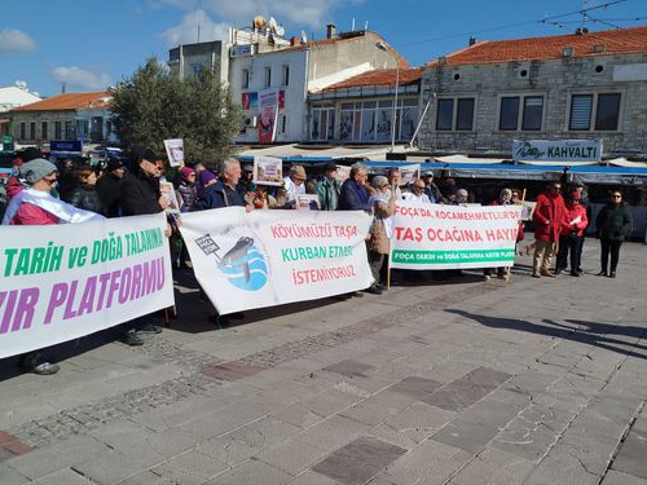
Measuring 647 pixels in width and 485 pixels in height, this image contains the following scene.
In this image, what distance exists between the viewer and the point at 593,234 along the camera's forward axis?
75.7ft

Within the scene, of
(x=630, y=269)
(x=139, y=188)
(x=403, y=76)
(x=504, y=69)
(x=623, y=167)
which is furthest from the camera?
(x=403, y=76)

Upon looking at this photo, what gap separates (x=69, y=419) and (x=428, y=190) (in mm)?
8673

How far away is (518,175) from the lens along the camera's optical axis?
23.3m

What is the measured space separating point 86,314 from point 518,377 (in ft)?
12.2

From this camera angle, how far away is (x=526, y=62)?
2684 centimetres

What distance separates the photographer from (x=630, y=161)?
2349 cm

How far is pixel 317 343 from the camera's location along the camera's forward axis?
19.2 ft

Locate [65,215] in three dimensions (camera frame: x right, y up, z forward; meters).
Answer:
(-2.14, 0.23, 4.77)

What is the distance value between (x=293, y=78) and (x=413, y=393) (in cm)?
3511

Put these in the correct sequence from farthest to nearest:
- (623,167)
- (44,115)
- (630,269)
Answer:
(44,115), (623,167), (630,269)

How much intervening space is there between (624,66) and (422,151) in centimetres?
951

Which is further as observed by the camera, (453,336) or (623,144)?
(623,144)

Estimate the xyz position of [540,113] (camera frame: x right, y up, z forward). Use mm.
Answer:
(10001, 5974, 26849)

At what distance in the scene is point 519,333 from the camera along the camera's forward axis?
6694mm

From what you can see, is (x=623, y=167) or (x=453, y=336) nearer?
(x=453, y=336)

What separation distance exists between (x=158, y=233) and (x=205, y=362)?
139 cm

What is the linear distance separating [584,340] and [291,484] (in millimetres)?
4603

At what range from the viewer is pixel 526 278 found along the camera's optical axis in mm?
11044

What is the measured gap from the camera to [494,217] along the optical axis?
10261mm

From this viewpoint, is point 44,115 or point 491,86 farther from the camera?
point 44,115

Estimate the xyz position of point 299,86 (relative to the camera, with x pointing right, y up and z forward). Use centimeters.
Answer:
(-154, 1001, 3702)

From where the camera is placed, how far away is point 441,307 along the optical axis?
795 centimetres
